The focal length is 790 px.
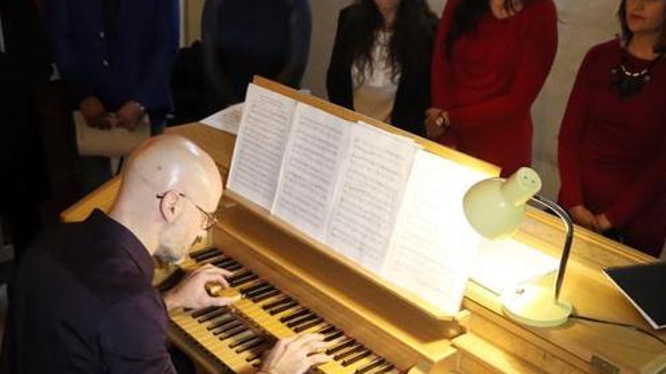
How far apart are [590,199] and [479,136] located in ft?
2.00

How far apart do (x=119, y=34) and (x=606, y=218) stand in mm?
2506

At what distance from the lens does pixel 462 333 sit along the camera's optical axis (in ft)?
7.22

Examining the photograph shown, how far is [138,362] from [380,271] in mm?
748

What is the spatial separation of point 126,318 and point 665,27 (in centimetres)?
228

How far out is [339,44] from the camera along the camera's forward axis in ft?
12.8

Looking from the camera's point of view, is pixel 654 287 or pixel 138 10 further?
pixel 138 10

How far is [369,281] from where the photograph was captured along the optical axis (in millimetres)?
2339

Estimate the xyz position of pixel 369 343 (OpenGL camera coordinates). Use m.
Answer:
(0.11, -0.47, -2.33)

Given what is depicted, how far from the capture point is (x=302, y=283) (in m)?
2.52

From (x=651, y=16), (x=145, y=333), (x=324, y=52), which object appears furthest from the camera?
(x=324, y=52)

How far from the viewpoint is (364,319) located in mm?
2311

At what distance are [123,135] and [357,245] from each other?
211cm

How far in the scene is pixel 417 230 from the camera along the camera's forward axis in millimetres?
2172

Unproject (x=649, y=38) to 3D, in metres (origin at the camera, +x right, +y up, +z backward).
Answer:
(1.20, 0.56, -3.06)

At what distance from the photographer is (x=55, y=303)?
5.92ft

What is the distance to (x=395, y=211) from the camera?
222 cm

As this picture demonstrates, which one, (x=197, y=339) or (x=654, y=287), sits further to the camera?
(x=197, y=339)

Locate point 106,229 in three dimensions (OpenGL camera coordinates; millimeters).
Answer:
(-551, -103, -1917)

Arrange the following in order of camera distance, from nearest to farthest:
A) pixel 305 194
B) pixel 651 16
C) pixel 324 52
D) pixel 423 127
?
pixel 305 194 < pixel 651 16 < pixel 423 127 < pixel 324 52

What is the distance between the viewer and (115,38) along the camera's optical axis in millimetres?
4064

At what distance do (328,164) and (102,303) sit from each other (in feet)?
2.83
